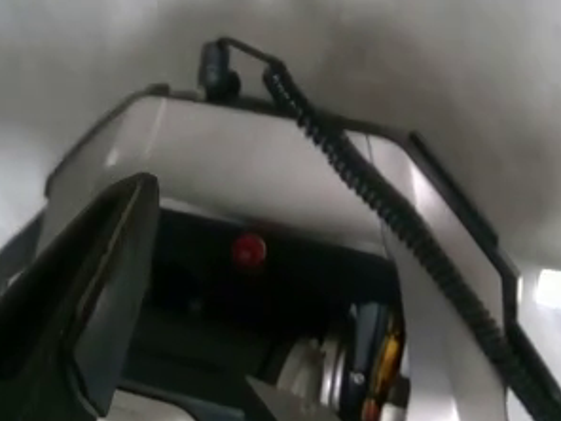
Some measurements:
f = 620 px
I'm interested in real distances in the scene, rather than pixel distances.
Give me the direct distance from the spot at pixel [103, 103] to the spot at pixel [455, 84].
About 464 millimeters
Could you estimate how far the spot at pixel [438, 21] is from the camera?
About 667 millimeters
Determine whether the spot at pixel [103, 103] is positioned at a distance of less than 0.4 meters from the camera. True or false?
False
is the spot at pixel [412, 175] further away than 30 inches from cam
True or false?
False
